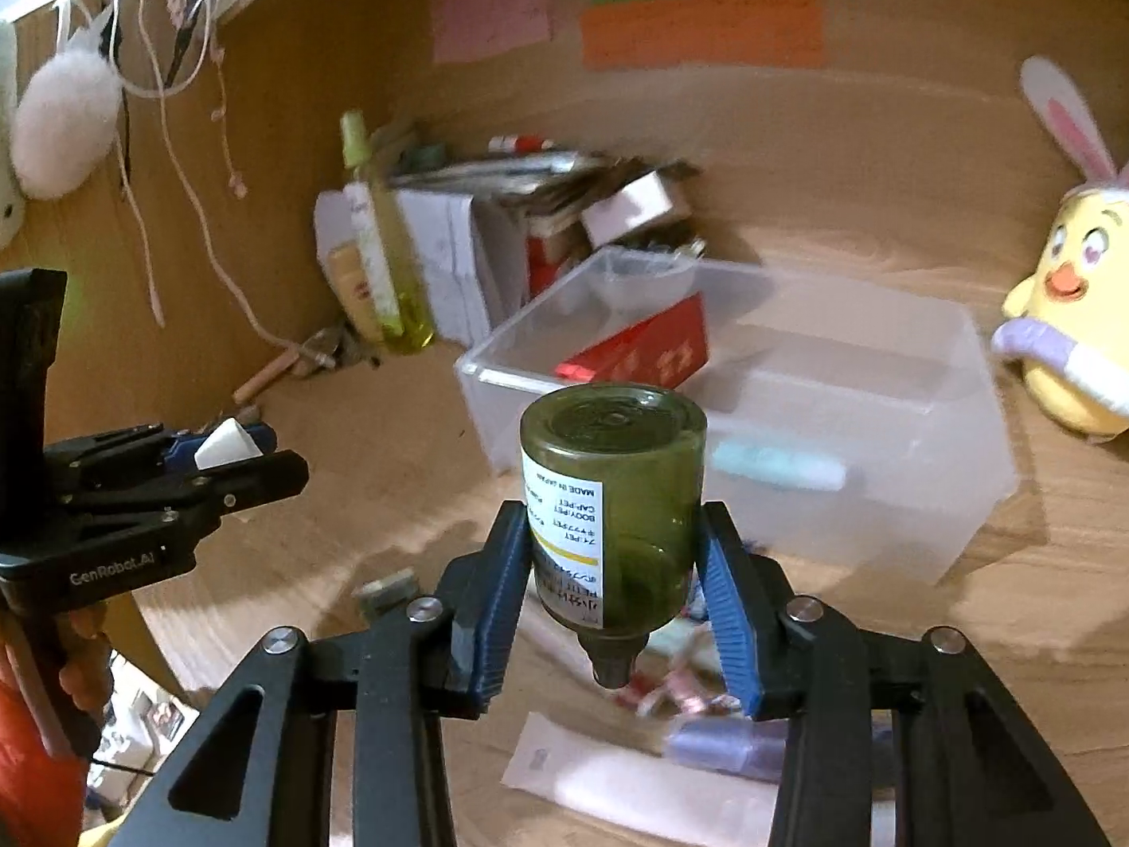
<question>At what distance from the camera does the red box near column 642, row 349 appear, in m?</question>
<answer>0.283 m.</answer>
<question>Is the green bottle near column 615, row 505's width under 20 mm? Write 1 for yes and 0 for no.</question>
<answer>0</answer>
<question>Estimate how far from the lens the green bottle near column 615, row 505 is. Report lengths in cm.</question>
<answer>Looks like 9.3 cm.</answer>
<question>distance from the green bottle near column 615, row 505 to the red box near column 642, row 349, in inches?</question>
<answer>7.7 in</answer>
